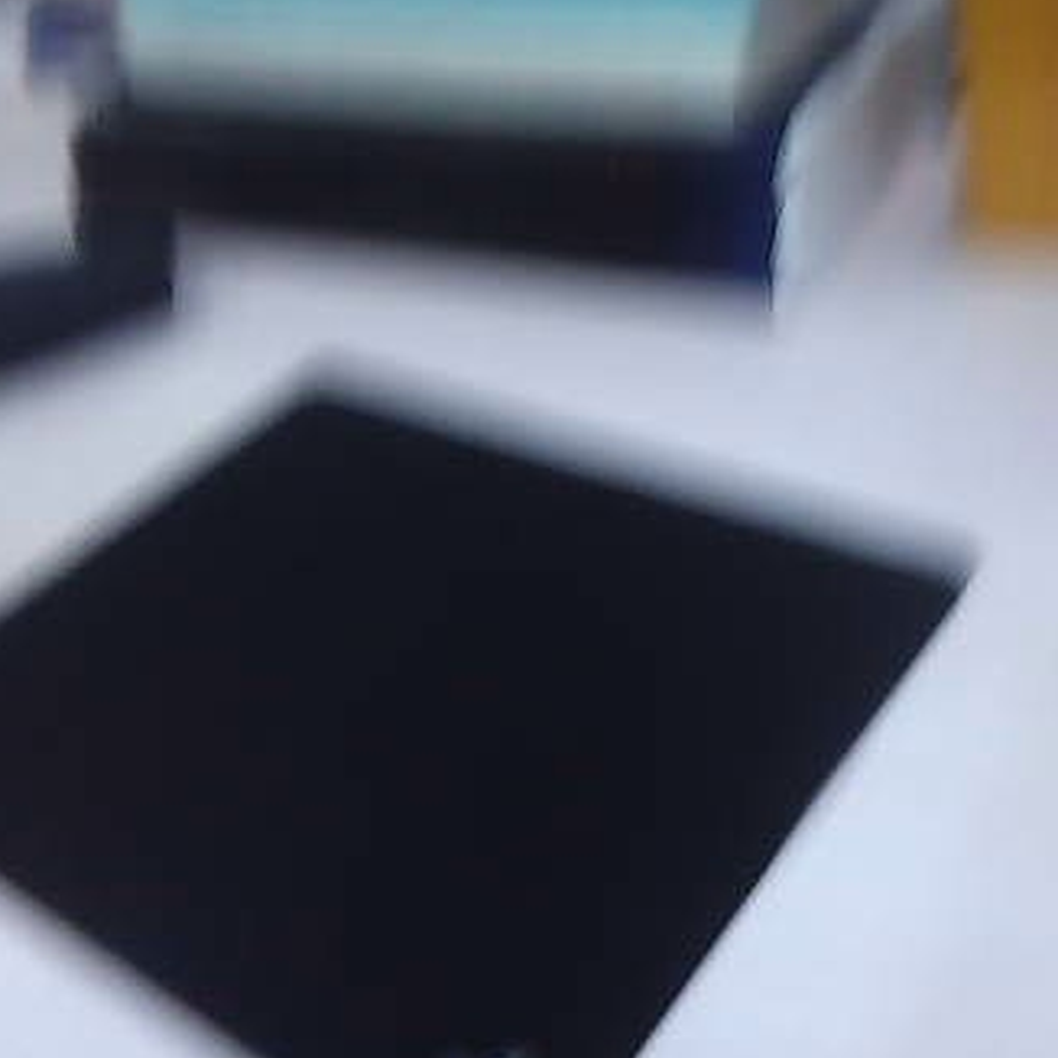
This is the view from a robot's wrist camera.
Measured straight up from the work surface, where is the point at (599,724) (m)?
0.000
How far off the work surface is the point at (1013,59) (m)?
0.060
